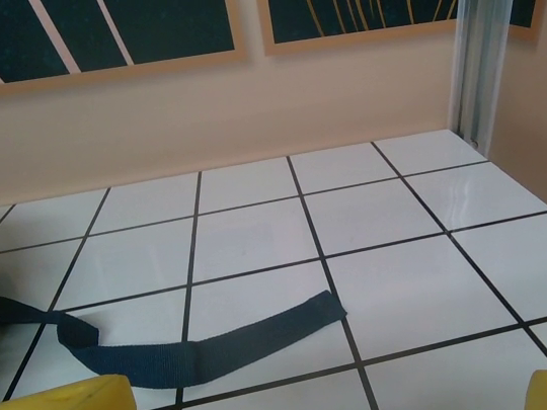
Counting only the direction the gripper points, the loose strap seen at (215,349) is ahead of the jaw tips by 11.9 cm.
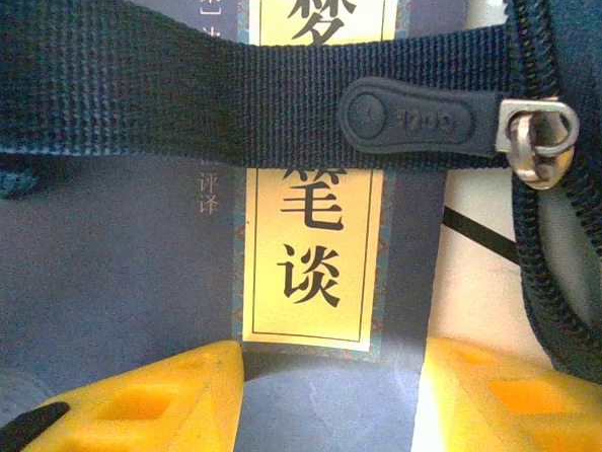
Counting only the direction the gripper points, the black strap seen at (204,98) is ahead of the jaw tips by 0.9 cm.
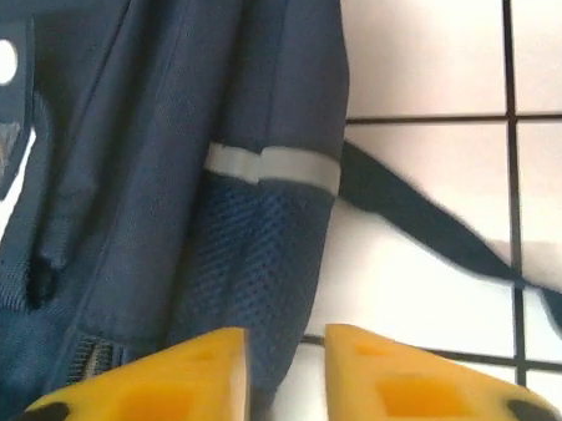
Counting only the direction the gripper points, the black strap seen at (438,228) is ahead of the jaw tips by 10.5 cm.
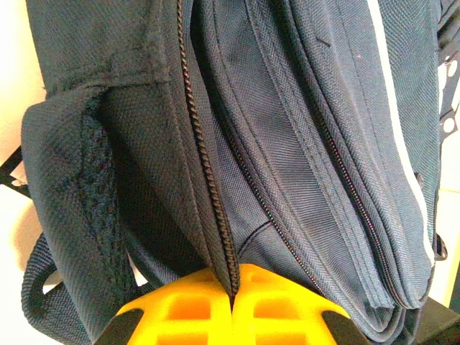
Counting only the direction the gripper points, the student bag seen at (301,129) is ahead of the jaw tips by 1.8 cm.
